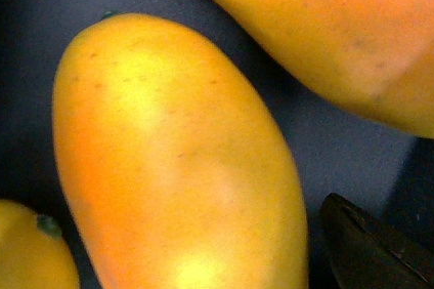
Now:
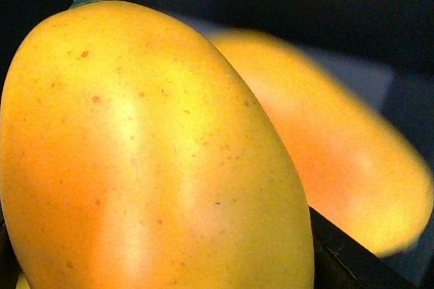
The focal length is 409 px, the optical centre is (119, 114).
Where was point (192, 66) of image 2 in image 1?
moved
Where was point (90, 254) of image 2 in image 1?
moved
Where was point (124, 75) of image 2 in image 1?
moved
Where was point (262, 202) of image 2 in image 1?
moved
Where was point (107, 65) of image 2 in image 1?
moved
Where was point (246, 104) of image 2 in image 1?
moved
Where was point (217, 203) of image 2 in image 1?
moved
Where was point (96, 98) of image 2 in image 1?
moved
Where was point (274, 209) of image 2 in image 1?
moved
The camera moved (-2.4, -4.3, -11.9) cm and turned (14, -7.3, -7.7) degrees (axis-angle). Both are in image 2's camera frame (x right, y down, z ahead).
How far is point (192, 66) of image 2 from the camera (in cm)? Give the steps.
In image 1: it moved, so can't triangulate
Estimated depth: about 7.2 cm
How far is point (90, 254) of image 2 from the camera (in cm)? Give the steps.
In image 1: it moved, so can't triangulate
Estimated depth: about 6.6 cm
